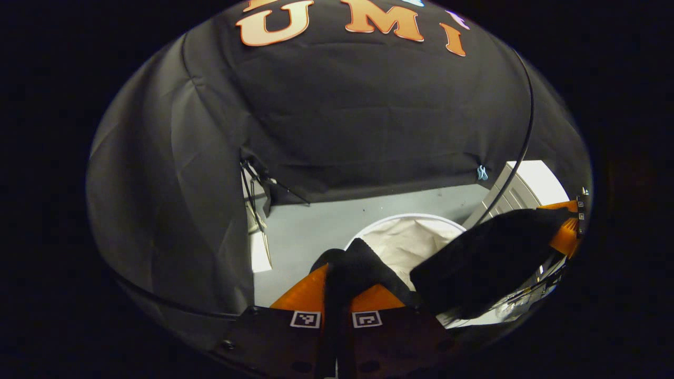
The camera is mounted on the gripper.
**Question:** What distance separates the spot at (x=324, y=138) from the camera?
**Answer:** 0.794 m

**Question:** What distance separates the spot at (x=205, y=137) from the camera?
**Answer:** 0.533 m

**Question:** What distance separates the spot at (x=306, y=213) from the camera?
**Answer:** 1.003 m

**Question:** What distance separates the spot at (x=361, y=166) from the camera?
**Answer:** 0.933 m

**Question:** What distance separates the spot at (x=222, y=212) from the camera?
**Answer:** 0.660 m

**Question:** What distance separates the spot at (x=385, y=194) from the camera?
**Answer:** 1.043 m

